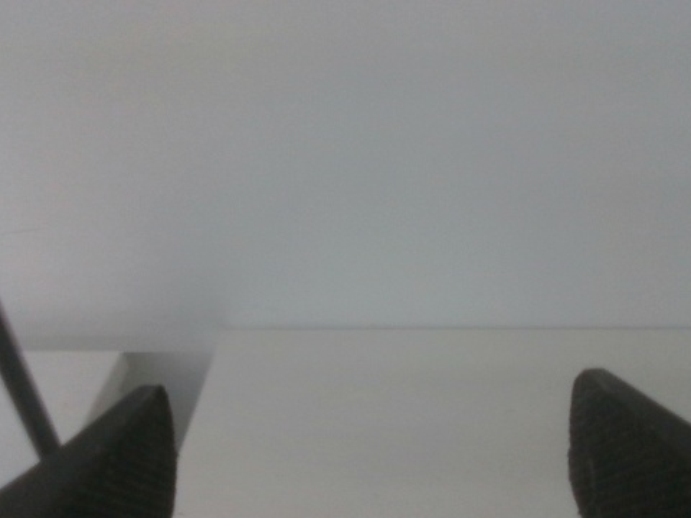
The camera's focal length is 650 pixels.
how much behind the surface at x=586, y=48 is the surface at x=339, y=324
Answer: roughly 171mm
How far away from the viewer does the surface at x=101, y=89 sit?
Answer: roughly 592mm
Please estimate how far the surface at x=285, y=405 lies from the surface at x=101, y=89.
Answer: roughly 335mm
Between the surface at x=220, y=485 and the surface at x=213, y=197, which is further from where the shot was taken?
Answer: the surface at x=213, y=197
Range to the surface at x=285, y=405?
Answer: roughly 628mm
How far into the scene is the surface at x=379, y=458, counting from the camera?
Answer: roughly 563mm
